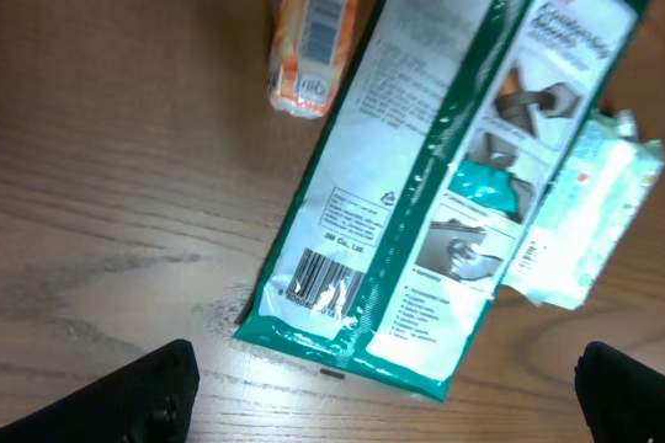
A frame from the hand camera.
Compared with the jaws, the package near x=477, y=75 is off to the right.
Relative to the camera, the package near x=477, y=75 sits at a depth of 218 mm.
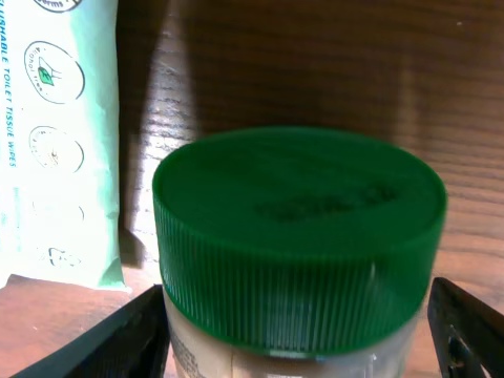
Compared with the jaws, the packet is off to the left.
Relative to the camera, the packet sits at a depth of 71 mm.
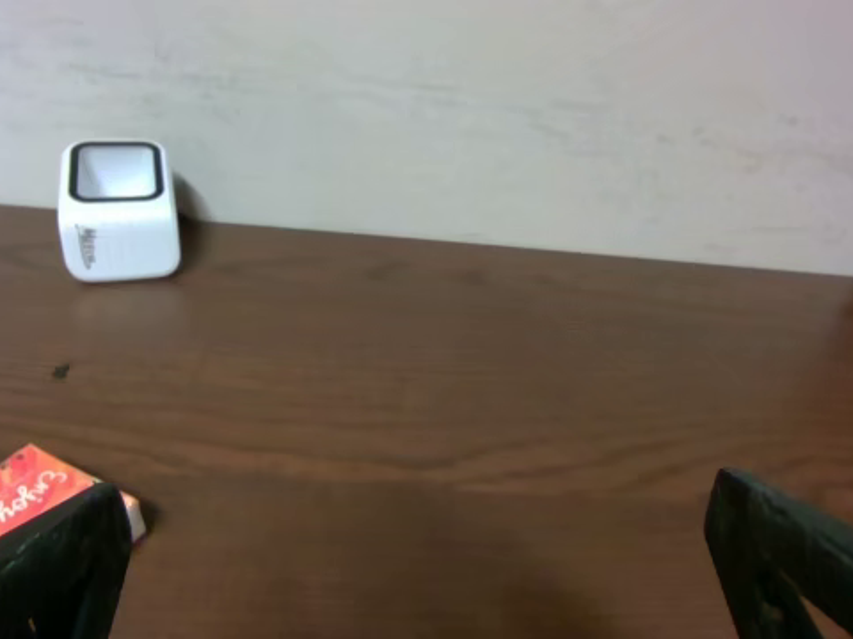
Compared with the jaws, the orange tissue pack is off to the left.
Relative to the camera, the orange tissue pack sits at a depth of 262 mm.
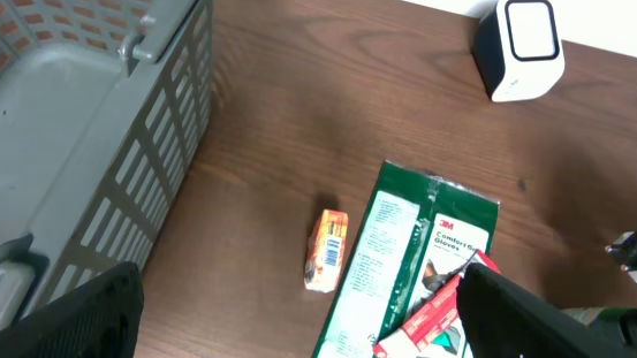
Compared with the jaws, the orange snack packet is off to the right.
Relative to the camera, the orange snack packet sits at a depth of 362 mm.
